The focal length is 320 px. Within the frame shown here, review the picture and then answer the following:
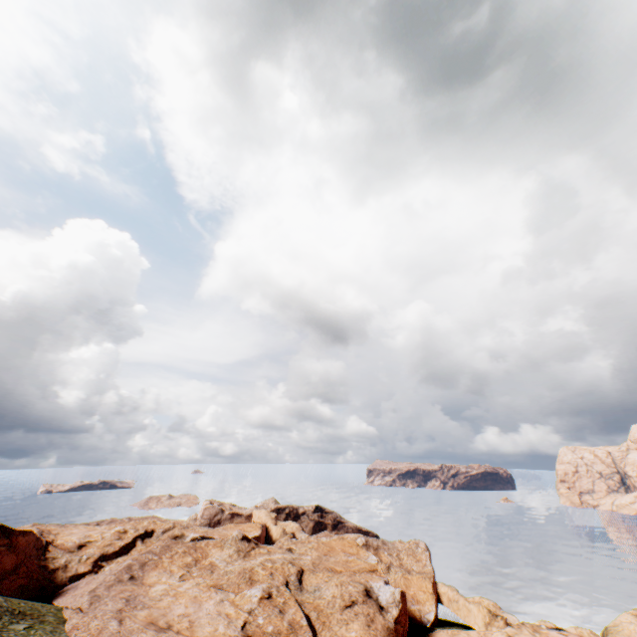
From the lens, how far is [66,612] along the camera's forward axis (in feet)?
105

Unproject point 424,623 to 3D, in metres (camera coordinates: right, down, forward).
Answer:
(15.87, 45.68, 47.69)

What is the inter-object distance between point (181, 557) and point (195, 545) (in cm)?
524

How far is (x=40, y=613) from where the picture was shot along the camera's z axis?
29969 millimetres

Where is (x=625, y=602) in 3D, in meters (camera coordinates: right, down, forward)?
(57.45, 53.17, 59.59)

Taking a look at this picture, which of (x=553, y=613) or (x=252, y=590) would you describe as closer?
(x=252, y=590)

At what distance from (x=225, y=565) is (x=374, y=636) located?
85.7ft

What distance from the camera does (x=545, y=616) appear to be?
5434 centimetres

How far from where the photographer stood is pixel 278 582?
36594mm

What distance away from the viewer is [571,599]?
2381 inches

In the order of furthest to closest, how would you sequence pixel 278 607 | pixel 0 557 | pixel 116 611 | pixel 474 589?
pixel 474 589 → pixel 0 557 → pixel 278 607 → pixel 116 611

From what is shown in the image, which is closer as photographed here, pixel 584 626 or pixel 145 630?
pixel 145 630

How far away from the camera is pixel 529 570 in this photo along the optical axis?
74.3 metres

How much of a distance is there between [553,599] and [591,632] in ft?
66.3

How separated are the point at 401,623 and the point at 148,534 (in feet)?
177

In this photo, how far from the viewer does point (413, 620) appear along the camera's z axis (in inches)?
1896

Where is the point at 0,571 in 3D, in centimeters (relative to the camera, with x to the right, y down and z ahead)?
(-3835, 3054, 3841)

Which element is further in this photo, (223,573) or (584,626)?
(584,626)

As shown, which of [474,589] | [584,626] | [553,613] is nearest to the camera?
[584,626]

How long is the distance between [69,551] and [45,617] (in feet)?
104

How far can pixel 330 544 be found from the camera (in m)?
52.1

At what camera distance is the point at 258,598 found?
3338 cm

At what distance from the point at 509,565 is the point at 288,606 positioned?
72.4m
